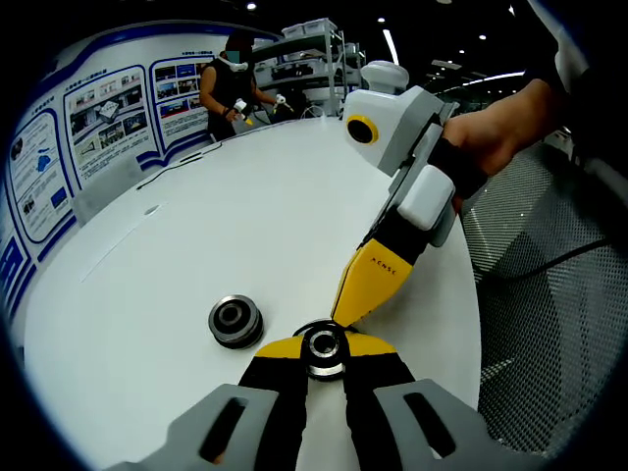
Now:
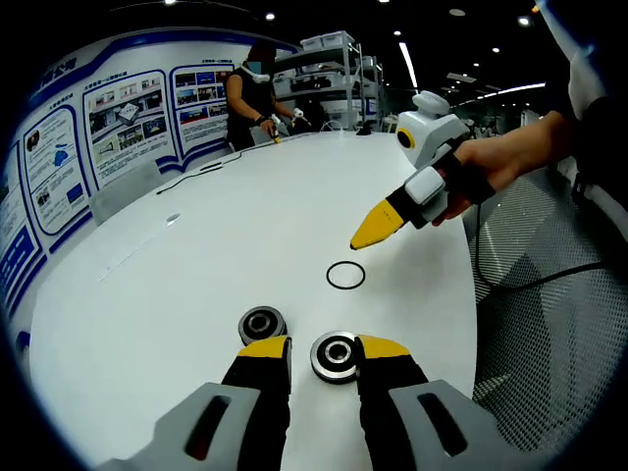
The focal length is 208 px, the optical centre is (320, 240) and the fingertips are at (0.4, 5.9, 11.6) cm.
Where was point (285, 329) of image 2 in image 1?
[259, 321]
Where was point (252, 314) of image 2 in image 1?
[223, 305]
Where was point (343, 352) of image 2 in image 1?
[329, 348]
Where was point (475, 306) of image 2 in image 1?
[475, 294]
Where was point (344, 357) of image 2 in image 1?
[331, 354]
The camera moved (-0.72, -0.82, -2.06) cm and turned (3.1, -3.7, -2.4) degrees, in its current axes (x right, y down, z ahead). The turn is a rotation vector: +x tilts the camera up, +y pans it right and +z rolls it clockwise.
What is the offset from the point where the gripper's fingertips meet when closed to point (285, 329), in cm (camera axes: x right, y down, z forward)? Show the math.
Same point in image 1: (259, 321)
Lens distortion: too large to triangulate
Depth ≈ 16.7 cm
Right of the camera ≈ -3.1 cm
Down from the camera ≈ 7.7 cm
Offset = (right, down, depth) - fingertips = (-3.1, 7.7, 16.7) - (0.4, 5.9, 11.6) = (-3.5, 1.8, 5.1) cm
Between the fingers? no
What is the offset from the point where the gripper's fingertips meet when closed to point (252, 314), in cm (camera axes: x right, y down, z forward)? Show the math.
Same point in image 1: (223, 305)
Lens distortion: too large to triangulate
Depth ≈ 17.1 cm
Right of the camera ≈ -6.1 cm
Down from the camera ≈ 6.6 cm
Offset = (right, down, depth) - fingertips = (-6.1, 6.6, 17.1) - (0.4, 5.9, 11.6) = (-6.5, 0.7, 5.5) cm
Between the fingers? no
